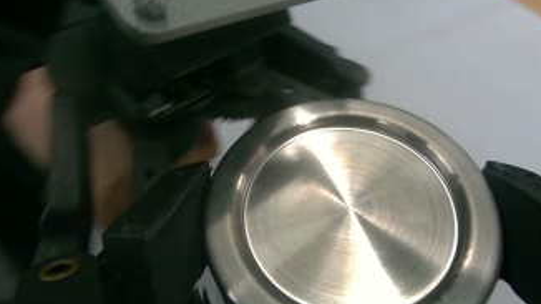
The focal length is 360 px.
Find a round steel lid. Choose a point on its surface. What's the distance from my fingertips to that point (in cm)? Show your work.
Where the fingertips would meet: pixel (341, 190), depth ~ 11.2 cm
Round steel lid: pixel (354, 225), depth ~ 8.1 cm
Forward = object depth - fingertip depth = 8.1 - 11.2 = -3.1 cm
Right of the fingertips ~ 0.0 cm
Down from the fingertips ~ 0.6 cm
Total distance = sqrt(forward**2 + right**2 + down**2) = sqrt((-3.1)**2 + 0.0**2 + 0.6**2) = 3.2 cm
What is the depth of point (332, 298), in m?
0.073
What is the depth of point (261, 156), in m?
0.089
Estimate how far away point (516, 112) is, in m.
0.317
